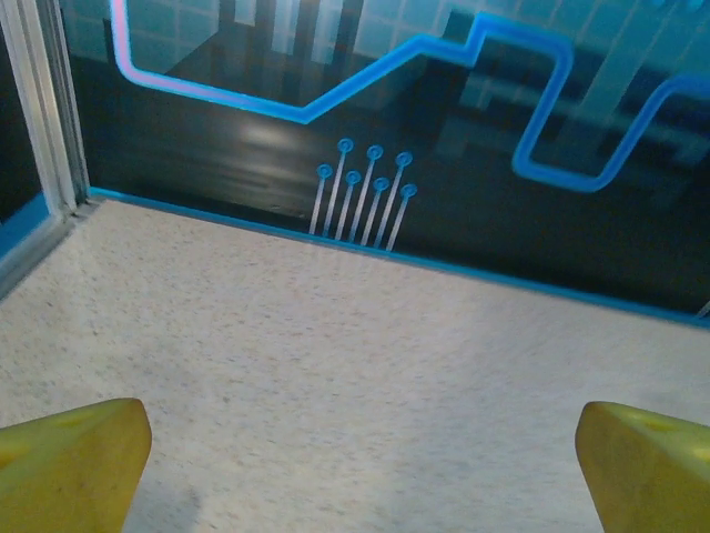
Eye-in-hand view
| nearer the camera, point x=677, y=280 or point x=619, y=114 | Point x=619, y=114 |
| which farther point x=505, y=27 or point x=614, y=351 | Point x=614, y=351 |
| camera depth of point x=176, y=150 | 540 mm |
| point x=130, y=215 depth value | 527 mm |
